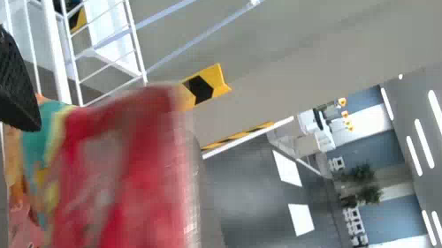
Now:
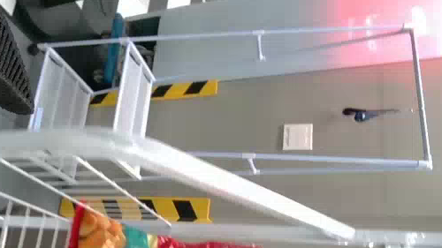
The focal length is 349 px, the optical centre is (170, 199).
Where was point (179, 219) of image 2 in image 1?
[197, 100]
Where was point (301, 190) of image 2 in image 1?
[314, 4]
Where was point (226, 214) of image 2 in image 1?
[242, 71]
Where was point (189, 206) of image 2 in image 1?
[201, 80]
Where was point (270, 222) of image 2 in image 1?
[292, 58]
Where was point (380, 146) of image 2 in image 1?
out of view
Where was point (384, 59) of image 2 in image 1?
out of view
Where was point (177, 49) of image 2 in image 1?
out of view
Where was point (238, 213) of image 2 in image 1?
[254, 63]
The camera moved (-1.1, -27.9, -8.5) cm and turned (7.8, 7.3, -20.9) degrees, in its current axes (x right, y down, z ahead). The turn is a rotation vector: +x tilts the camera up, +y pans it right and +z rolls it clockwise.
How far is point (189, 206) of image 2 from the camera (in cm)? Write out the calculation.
In image 1: (201, 80)
Lens distortion: small
Without the rotation = (201, 80) rotated by (-7.8, -7.3, 20.9) degrees = (187, 141)
Parallax in y = 141 − 206 = -65 px
Pixels from centre = 141 − 199 = -58 px
Depth = (focal length × move down − pixels from centre × move ahead) / parallax = (349 × (-27.9) − (-58) × (-8.5)) / (-65) = (-9737.1 − 493) / (-65) = -10230.1 / (-65) = 157.4 cm
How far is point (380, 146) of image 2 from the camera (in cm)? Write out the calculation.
In image 1: out of view, so can't triangulate
Depth ≈ 135.6 cm
